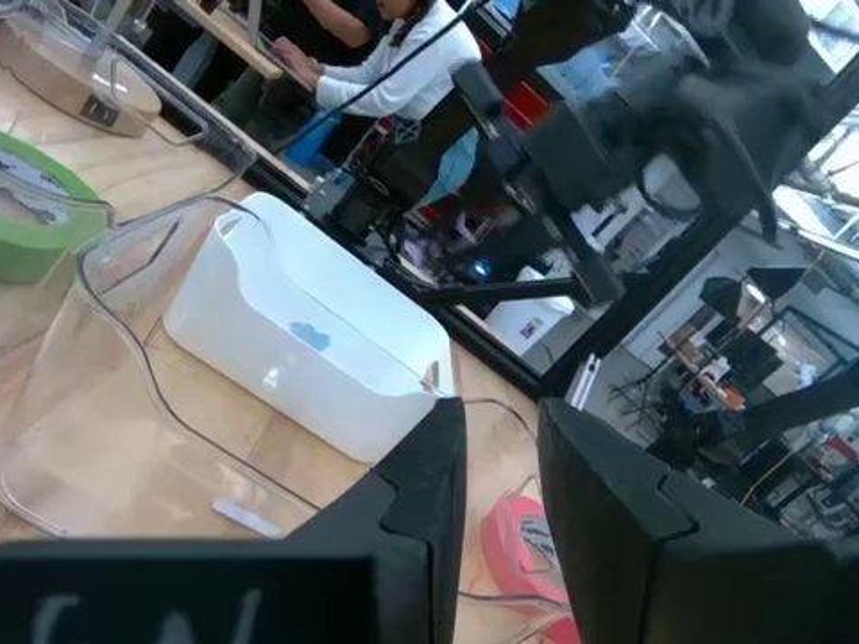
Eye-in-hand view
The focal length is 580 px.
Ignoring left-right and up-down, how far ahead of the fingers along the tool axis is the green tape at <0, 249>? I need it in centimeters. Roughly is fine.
21 centimeters

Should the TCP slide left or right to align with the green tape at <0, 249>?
Left

